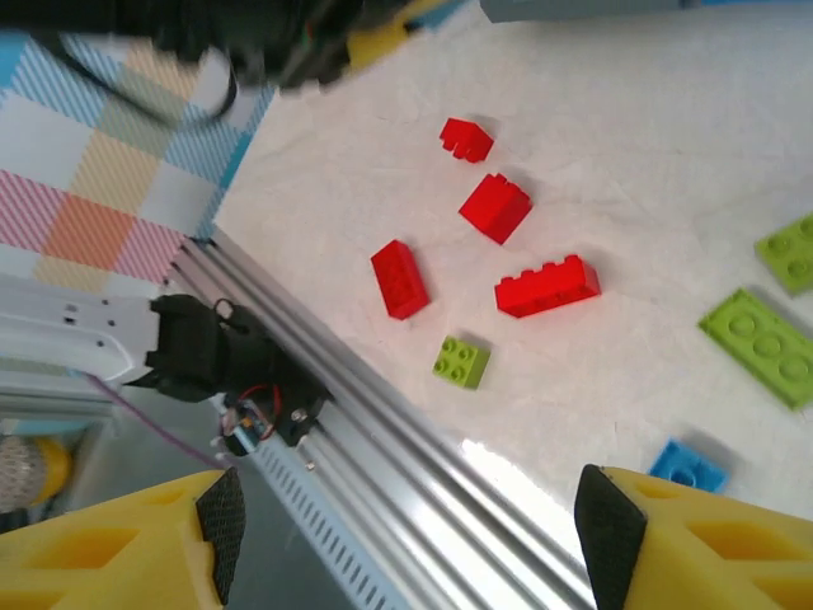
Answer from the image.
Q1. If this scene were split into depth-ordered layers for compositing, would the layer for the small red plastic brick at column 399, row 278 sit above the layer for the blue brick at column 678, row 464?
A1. no

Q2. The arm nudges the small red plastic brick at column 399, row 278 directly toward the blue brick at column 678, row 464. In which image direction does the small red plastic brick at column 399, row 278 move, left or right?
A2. right

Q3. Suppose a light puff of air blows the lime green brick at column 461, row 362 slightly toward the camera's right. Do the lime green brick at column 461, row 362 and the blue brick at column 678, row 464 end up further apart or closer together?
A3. closer together

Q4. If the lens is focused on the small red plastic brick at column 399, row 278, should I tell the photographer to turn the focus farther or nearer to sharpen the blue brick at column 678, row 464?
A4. nearer

